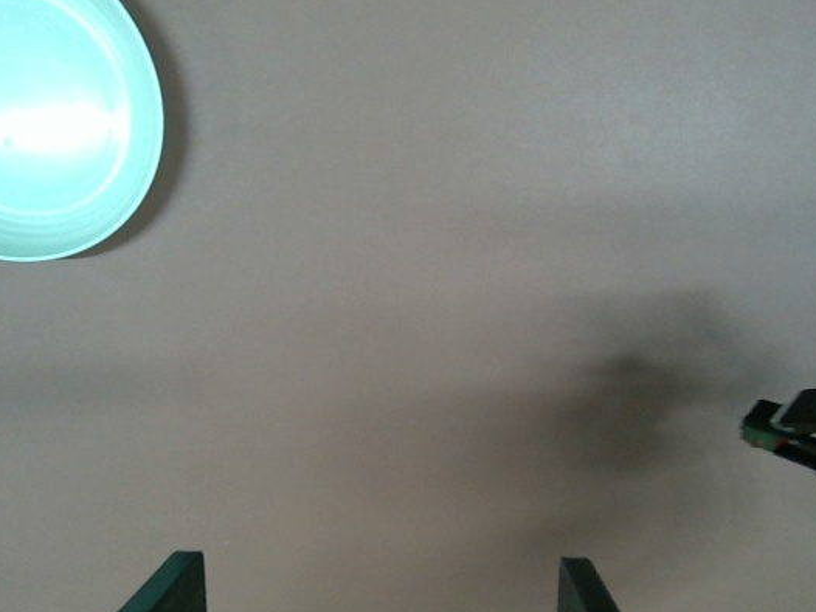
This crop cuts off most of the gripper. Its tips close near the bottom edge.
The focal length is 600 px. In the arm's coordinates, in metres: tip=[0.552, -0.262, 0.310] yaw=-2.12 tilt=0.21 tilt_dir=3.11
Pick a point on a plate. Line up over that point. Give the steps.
Plate: at (41, 107)
Where the gripper would land: (364, 336)
Offset right in the picture ≈ -0.206 m
Offset up in the picture ≈ 0.167 m
Picture right, in the arm's axes = (cos(yaw), sin(yaw)) = (cos(-2.12), sin(-2.12)) = (-0.522, -0.853)
Picture up, in the arm's axes = (-sin(yaw), cos(yaw)) = (0.853, -0.522)
Move = offset right · picture right + offset up · picture up = -0.206 · (-0.522, -0.853) + 0.167 · (0.853, -0.522) = (0.250, 0.089) m
Goal = tip + move = (0.552, -0.262) + (0.250, 0.089) = (0.802, -0.173) m
Distance to move = √(0.250² + 0.089²) = 0.265 m
Lined up before the move (within 0.02 m)? 0.265 ≥ 0.02, so no
